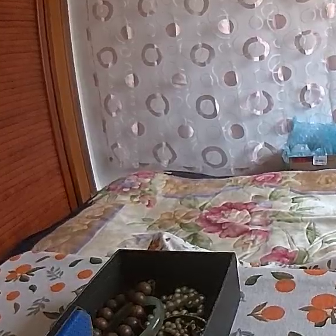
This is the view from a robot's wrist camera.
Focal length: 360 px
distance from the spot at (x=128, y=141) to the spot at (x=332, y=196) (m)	1.5
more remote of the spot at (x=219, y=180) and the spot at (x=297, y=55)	spot at (x=297, y=55)
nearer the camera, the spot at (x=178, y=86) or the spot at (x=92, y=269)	spot at (x=92, y=269)
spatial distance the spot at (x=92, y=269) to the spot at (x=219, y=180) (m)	1.1
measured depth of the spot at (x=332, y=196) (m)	1.2
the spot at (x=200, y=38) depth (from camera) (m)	2.1
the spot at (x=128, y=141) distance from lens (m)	2.4
